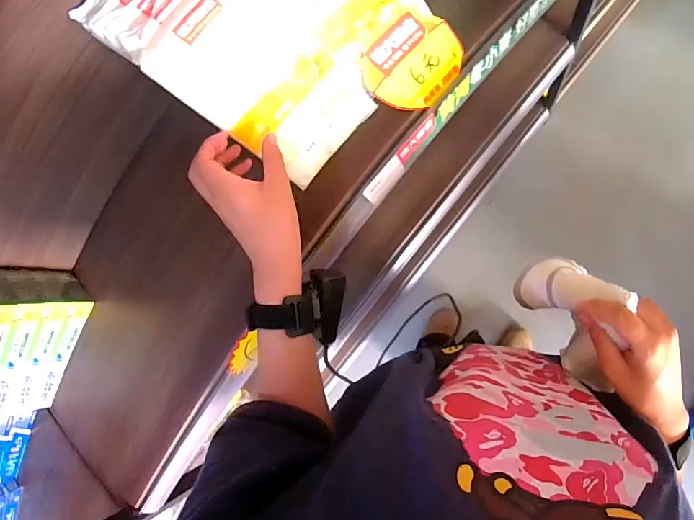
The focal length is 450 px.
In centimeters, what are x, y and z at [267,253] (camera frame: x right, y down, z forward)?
(-6.9, -0.6, 38.1)

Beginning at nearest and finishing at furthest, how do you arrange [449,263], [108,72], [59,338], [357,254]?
[108,72], [59,338], [357,254], [449,263]

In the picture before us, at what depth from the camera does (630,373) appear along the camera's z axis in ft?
1.004

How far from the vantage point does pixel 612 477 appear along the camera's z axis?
0.199 m

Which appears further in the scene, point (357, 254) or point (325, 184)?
point (357, 254)

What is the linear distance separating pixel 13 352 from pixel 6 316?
2.68 inches

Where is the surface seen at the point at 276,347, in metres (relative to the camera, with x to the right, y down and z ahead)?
(-0.062, 0.075, 0.379)

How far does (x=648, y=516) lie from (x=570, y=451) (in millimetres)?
65

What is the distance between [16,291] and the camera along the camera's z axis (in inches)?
17.52

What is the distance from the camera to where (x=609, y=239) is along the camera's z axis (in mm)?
1157

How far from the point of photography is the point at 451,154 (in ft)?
3.064

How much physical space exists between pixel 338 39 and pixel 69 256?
47.8cm

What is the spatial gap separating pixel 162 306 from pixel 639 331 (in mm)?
528

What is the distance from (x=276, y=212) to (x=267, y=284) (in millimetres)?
63

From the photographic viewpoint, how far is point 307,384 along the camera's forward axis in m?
0.389

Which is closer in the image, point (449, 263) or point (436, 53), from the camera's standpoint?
point (436, 53)

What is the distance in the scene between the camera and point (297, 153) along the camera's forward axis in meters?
0.462

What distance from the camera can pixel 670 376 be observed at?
29.4 centimetres

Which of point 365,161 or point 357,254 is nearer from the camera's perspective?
point 365,161

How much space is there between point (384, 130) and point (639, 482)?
41.9cm

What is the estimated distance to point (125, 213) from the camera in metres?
0.559

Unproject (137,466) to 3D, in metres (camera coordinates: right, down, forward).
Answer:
(-0.306, 0.281, 0.531)

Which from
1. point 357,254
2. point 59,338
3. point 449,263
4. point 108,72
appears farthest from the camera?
point 449,263
